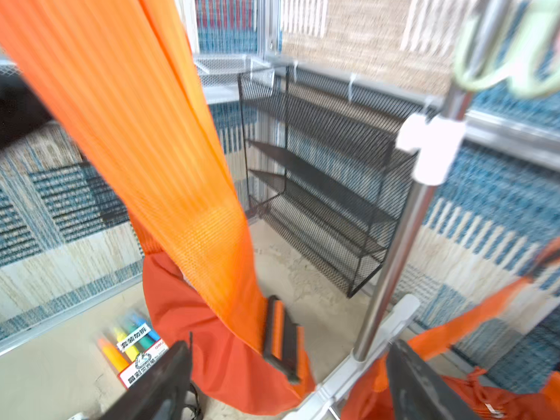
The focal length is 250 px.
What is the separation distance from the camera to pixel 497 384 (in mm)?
458

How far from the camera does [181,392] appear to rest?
0.292 ft

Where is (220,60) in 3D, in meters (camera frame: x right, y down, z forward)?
(-0.119, -0.280, 0.516)

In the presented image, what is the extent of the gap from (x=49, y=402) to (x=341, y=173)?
2.058 ft

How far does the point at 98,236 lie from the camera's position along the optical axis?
539 millimetres

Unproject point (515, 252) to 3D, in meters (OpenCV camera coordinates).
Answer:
(0.365, 0.062, 0.376)

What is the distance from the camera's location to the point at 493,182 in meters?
0.366

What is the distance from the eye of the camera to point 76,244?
519mm

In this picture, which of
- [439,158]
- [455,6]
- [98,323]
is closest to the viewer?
[439,158]

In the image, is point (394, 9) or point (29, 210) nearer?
point (394, 9)

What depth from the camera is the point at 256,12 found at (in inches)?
21.40

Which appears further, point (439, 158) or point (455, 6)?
point (455, 6)

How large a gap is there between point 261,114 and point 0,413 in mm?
676

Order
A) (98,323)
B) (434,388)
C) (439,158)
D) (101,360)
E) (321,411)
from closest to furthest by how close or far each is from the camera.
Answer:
(434,388) < (439,158) < (321,411) < (101,360) < (98,323)

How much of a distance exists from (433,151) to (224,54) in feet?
1.582

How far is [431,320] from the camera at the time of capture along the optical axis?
52.2cm

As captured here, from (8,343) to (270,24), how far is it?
782mm

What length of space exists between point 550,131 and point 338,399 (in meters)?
0.448

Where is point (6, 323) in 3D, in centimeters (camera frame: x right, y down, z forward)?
(-52.3, 20.3, 49.9)

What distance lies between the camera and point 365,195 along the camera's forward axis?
53.1cm

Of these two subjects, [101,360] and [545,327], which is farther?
[101,360]

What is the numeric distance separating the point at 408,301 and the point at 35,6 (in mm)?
598

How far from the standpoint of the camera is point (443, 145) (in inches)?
8.28
